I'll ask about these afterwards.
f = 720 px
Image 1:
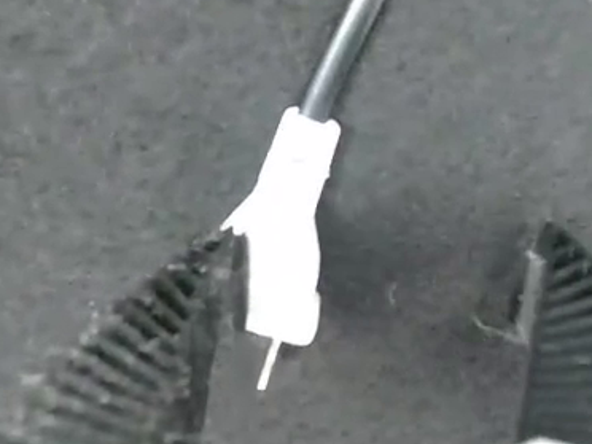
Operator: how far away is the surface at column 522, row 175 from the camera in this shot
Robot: 4.4 in
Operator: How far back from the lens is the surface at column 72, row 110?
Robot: 4.3 in
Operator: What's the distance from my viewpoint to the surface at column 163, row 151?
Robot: 4.4 in
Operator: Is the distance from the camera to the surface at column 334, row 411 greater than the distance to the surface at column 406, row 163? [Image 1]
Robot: Yes
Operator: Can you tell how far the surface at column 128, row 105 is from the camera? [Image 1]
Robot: 4.2 in
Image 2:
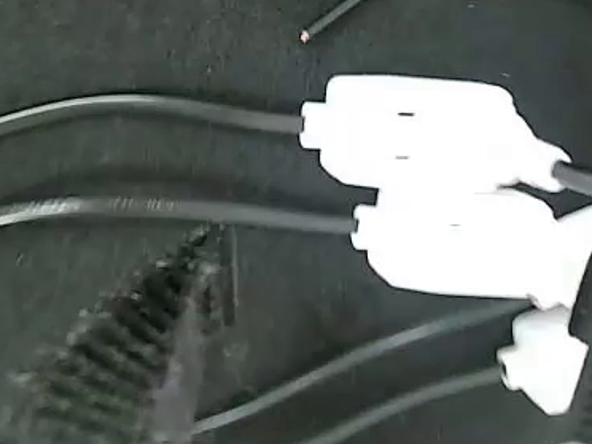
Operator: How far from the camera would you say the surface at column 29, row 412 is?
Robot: 3.5 in
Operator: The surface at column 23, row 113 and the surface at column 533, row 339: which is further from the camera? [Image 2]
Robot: The surface at column 533, row 339
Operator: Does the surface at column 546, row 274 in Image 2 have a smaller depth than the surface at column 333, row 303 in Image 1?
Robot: No
